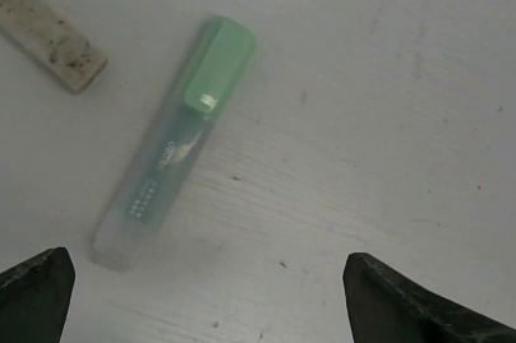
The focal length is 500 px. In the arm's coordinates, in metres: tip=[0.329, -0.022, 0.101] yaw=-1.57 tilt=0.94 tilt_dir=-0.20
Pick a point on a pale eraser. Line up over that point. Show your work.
Pale eraser: at (8, 0)
Spot straight below the gripper: (167, 248)
Offset right in the picture ≈ -0.067 m
Offset up in the picture ≈ 0.103 m
Picture right, in the arm's axes = (cos(yaw), sin(yaw)) = (cos(-1.57), sin(-1.57)) = (0.001, -1.000)
Picture up, in the arm's axes = (-sin(yaw), cos(yaw)) = (1.000, 0.001)
Move = offset right * picture right + offset up * picture up = -0.067 * (0.001, -1.000) + 0.103 * (1.000, 0.001) = (0.103, 0.067) m
New position = tip + move = (0.329, -0.022) + (0.103, 0.067) = (0.432, 0.045) m
Distance to move = sqrt(0.103^2 + 0.067^2) = 0.123 m
Lined up to begin with (within 0.02 m)? 0.123 >= 0.02, so no
